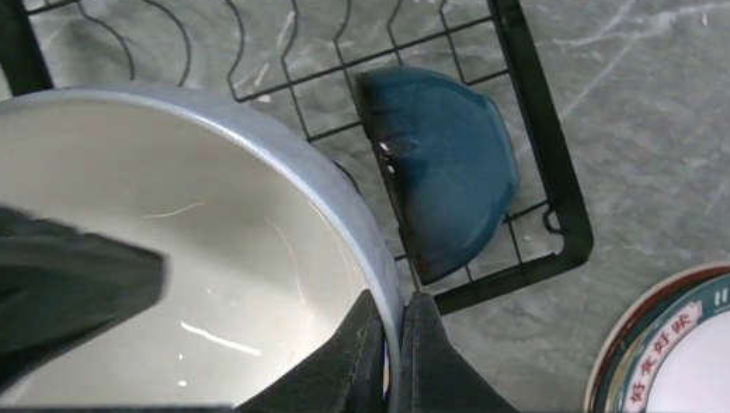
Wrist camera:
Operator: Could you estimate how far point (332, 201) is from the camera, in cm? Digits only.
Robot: 12.0
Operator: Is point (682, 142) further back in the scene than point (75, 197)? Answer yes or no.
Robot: Yes.
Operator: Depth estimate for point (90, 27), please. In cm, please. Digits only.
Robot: 41.5
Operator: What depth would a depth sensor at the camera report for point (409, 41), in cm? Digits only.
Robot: 41.6
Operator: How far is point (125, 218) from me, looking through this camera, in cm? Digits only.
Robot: 17.3
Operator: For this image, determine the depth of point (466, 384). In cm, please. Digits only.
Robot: 8.5
